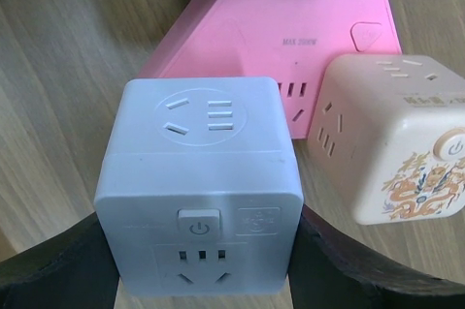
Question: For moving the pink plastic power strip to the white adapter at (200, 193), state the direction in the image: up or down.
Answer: down

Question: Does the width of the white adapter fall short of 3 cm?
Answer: no

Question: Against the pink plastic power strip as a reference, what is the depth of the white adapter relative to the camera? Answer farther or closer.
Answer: closer

